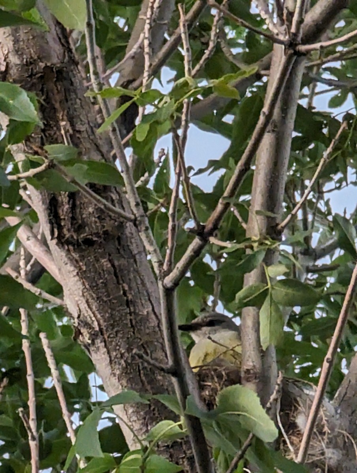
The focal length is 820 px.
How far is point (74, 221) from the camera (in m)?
0.804
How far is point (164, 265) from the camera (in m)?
0.643
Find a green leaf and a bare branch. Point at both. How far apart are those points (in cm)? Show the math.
Green leaf: pixel (245, 412), depth ≈ 62.1 cm
Bare branch: pixel (233, 179), depth ≈ 62.5 cm
Difference in the image plane ≈ 17.7 cm
Depth difference = 62.5 - 62.1 = 0.4 cm
Distance = sqrt(difference in the image plane^2 + depth difference^2) = sqrt(17.7^2 + 0.4^2) = 17.7 cm
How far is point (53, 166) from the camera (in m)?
0.656
